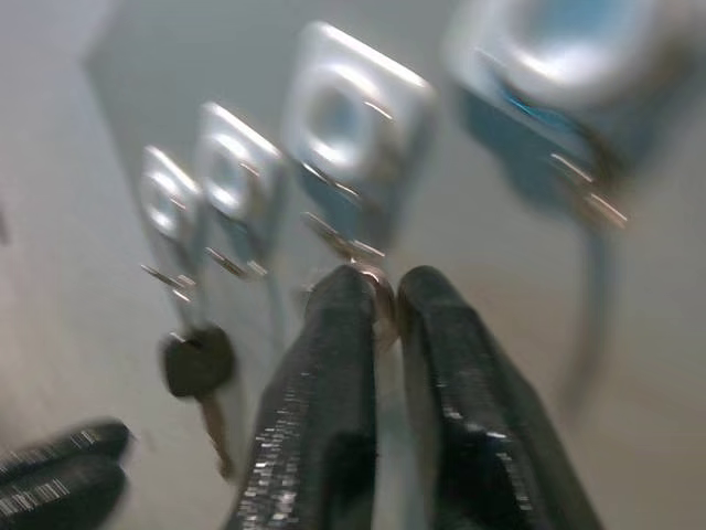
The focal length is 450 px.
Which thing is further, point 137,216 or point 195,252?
point 137,216

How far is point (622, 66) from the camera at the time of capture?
79 mm

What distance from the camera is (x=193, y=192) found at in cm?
20.0

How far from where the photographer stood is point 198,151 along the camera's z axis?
0.189 meters

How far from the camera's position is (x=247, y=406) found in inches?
9.00

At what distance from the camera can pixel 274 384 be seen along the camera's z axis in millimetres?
66

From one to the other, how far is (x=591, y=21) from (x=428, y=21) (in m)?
0.037

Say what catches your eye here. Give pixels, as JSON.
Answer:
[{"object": "ring", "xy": [383, 296]}]

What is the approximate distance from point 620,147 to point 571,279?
3.0 cm

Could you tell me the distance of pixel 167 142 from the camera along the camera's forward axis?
0.206 m

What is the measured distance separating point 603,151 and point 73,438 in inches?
7.10

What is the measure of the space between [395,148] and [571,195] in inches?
1.85

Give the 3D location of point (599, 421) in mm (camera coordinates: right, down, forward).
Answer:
(58, 38, 102)

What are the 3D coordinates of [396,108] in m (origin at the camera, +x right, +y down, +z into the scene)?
(0.012, -0.040, 0.116)

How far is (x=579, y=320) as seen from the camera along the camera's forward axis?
99 millimetres

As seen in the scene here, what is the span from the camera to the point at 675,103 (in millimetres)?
76

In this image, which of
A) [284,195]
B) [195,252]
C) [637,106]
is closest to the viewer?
[637,106]

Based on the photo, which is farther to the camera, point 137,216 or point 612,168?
point 137,216
